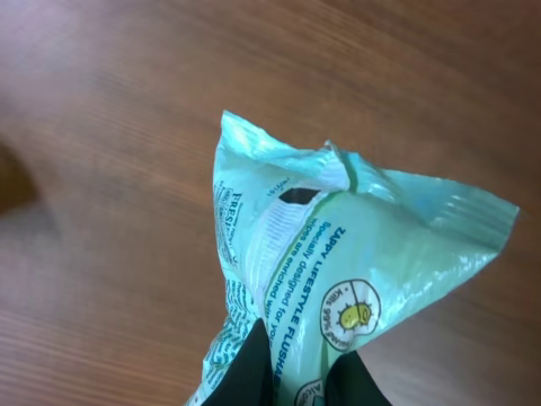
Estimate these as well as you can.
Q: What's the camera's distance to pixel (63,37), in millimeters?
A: Around 234 millimeters.
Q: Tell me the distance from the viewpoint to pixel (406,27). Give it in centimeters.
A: It's about 23.0 centimeters away.
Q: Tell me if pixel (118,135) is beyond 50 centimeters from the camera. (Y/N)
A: N
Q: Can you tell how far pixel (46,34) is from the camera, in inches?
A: Maybe 9.2 inches.
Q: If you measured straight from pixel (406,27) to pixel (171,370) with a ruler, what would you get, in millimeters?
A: My estimate is 301 millimeters.
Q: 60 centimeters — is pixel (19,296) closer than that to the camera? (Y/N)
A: Y
